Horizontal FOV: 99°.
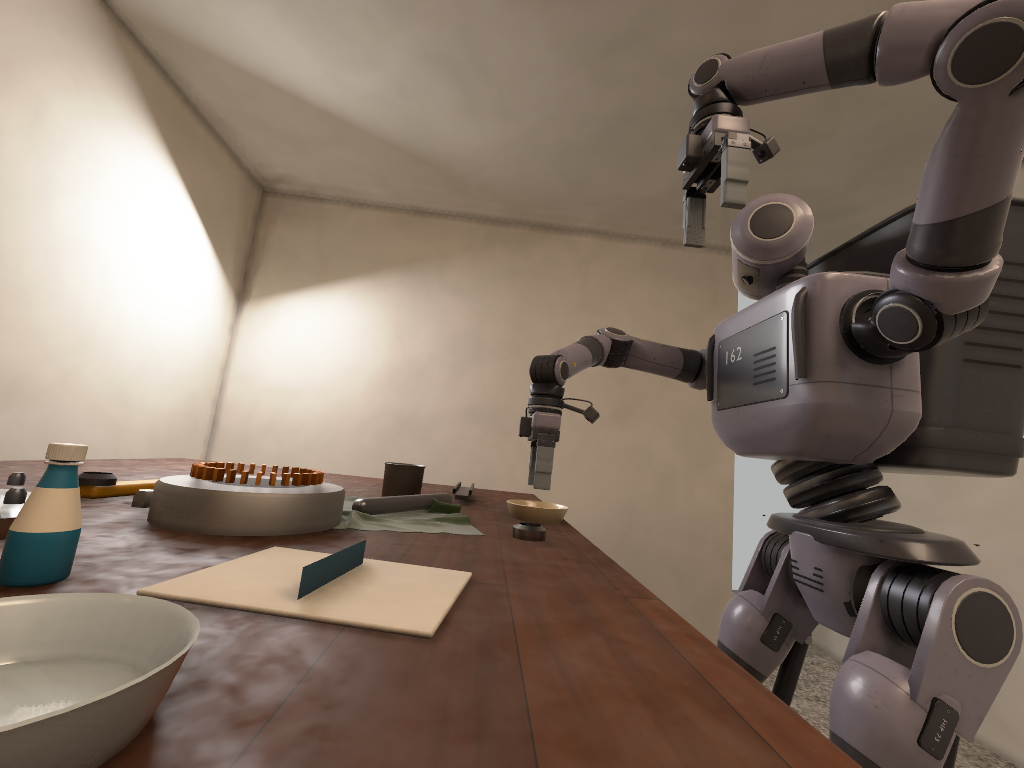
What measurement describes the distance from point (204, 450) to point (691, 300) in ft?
9.201

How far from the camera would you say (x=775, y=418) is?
0.737 m

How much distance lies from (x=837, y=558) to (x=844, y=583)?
0.126 feet

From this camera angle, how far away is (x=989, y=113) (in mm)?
432

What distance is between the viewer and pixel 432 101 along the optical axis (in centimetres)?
175.7

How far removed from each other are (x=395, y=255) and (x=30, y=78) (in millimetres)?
1453

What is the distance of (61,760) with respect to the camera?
0.522ft

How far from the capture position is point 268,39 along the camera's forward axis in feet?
5.108

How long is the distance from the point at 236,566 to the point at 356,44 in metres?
1.784

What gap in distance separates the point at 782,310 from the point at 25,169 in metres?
2.050

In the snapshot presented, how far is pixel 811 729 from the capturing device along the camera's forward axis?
0.257 meters

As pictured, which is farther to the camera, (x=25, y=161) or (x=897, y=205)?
(x=897, y=205)

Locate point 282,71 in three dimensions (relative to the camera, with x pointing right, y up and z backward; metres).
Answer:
(-0.882, 1.201, -1.689)

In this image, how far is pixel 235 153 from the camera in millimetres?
2225

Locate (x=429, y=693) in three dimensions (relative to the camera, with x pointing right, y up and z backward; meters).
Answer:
(-0.047, -0.178, -0.252)

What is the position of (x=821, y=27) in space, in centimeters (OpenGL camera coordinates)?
(93.0, 107.1, -131.9)

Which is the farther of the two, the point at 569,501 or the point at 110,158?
the point at 569,501

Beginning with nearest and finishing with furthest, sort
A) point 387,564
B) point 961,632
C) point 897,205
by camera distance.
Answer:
point 387,564 < point 961,632 < point 897,205

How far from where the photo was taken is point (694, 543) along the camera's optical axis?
2374 millimetres

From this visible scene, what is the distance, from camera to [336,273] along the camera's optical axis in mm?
2491

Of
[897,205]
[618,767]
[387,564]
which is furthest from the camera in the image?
[897,205]

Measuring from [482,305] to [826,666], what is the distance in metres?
2.617
